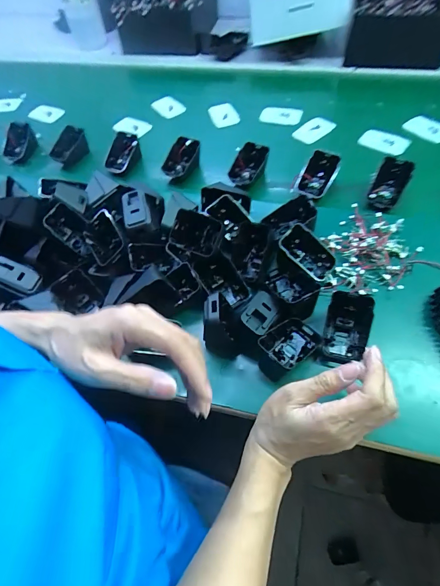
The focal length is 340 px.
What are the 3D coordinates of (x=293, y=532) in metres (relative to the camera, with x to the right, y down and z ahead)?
(0.199, 0.659, 0.923)

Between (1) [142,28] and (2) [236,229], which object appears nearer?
(2) [236,229]

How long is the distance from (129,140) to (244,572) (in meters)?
0.582

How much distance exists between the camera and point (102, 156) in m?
0.638

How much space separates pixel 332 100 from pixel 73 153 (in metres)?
0.499

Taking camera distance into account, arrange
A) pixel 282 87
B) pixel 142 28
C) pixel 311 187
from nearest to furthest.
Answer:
pixel 311 187
pixel 282 87
pixel 142 28

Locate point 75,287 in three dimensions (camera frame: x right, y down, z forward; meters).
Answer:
(-0.173, -0.006, 0.402)

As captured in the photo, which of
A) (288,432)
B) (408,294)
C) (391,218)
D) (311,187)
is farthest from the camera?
(311,187)

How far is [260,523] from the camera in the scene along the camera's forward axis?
0.269 m

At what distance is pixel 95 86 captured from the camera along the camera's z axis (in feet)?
2.702

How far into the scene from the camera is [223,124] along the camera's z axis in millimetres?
660

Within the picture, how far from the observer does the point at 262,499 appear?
0.921 feet

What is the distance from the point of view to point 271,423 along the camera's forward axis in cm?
30.2

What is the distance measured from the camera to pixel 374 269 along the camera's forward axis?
417 mm

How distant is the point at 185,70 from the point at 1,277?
0.651m

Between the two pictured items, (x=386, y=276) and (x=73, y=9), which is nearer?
(x=386, y=276)

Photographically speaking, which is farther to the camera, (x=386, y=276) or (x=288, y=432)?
(x=386, y=276)

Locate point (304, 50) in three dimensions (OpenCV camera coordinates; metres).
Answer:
(0.185, -0.535, 0.781)

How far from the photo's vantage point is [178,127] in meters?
0.690

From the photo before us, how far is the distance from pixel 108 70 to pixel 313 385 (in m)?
0.884

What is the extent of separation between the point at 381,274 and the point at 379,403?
0.198 metres

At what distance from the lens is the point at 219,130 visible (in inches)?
25.79

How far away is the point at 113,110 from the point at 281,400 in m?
0.803
